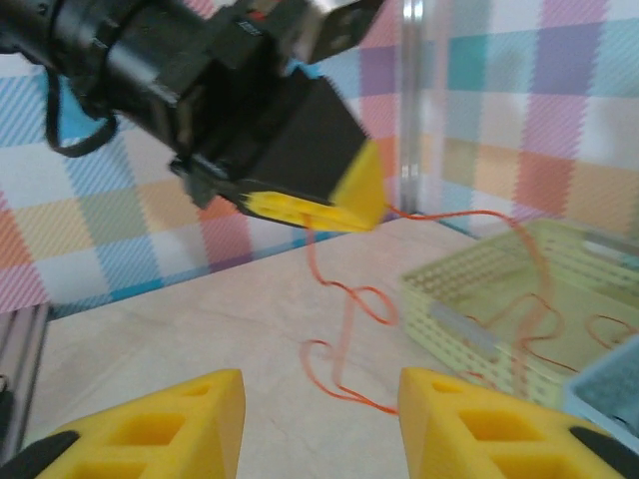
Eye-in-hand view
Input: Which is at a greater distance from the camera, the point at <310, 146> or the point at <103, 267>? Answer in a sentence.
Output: Between the point at <103, 267> and the point at <310, 146>, the one that lies farther from the camera is the point at <103, 267>.
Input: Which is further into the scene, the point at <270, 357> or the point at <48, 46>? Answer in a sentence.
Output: Comparing the point at <48, 46> and the point at <270, 357>, the more distant object is the point at <270, 357>.
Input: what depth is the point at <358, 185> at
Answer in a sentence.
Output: The point at <358, 185> has a depth from the camera of 163 millimetres.
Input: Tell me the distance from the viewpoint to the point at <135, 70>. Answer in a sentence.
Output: The z-distance from the camera to the point at <135, 70> is 146 millimetres.
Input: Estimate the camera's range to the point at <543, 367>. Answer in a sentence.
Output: The picture puts the point at <543, 367> at a depth of 318 millimetres.
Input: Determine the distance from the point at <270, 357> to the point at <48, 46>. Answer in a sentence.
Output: The straight-line distance between the point at <270, 357> and the point at <48, 46> is 396 millimetres.
